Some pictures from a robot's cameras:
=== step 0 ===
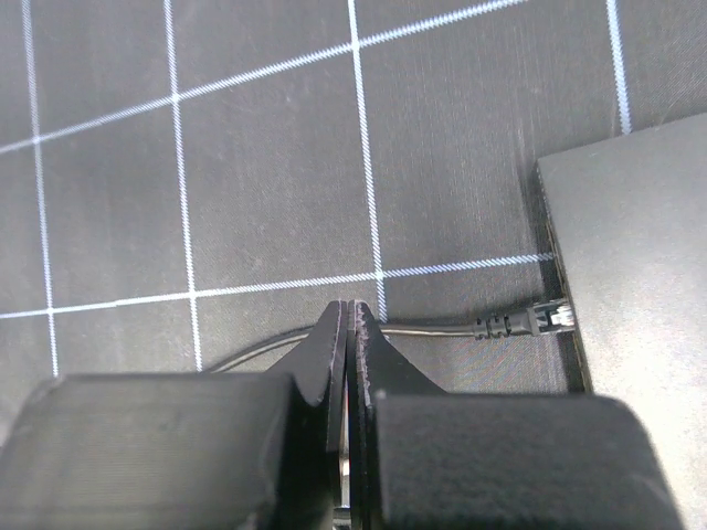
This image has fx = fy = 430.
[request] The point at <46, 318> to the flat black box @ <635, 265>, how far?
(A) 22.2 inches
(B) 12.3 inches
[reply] B
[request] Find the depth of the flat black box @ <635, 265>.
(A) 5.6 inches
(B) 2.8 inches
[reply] A
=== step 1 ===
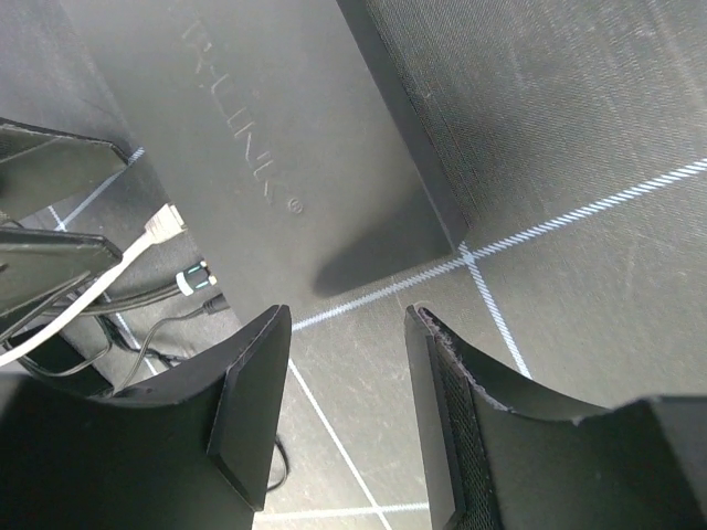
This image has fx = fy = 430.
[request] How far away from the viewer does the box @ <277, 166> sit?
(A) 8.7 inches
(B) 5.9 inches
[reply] B
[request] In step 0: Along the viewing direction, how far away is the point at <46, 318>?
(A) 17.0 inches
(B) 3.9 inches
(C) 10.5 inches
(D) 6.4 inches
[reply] C
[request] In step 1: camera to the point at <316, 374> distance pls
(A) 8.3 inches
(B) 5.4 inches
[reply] A
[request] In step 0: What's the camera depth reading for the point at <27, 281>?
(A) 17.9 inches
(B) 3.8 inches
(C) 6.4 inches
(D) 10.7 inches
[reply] D
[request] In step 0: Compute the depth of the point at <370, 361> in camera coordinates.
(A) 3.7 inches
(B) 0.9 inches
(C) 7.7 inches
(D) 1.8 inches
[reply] A
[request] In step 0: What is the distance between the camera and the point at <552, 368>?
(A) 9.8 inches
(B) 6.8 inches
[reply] B
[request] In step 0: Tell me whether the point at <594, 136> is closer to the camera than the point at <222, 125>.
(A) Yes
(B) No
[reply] A
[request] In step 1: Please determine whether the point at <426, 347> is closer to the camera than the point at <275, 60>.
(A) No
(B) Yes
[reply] B
